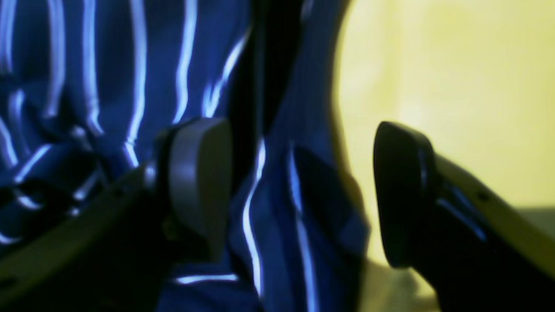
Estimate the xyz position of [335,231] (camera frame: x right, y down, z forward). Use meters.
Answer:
(0.024, 0.030, 0.137)

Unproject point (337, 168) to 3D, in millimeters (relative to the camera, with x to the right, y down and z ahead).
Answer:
(27, 6, 152)

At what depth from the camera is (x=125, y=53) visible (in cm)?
19.0

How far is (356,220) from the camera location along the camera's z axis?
13.6 cm

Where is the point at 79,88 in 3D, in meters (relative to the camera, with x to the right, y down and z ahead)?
(-0.109, -0.037, 0.198)

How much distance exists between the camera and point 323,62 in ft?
0.541

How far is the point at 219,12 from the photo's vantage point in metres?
0.175

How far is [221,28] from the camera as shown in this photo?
0.572 ft

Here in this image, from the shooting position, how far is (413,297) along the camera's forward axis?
0.140m

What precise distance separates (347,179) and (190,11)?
0.117 metres

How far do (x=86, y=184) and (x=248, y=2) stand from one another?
4.98 inches

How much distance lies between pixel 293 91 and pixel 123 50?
3.80 inches

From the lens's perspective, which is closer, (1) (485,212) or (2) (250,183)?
(1) (485,212)

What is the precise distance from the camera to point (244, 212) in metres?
0.159

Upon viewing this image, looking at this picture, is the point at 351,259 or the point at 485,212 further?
the point at 351,259

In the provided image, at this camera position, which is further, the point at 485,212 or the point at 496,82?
the point at 496,82

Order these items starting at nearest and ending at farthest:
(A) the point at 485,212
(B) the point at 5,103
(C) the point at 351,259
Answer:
(A) the point at 485,212 < (C) the point at 351,259 < (B) the point at 5,103

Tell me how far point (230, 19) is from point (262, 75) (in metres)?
0.034

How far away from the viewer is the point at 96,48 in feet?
0.632

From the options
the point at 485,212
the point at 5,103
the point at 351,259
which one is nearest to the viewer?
the point at 485,212

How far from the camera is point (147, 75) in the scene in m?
0.189

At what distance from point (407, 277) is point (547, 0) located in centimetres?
13.0

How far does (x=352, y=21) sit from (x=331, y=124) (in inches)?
1.99
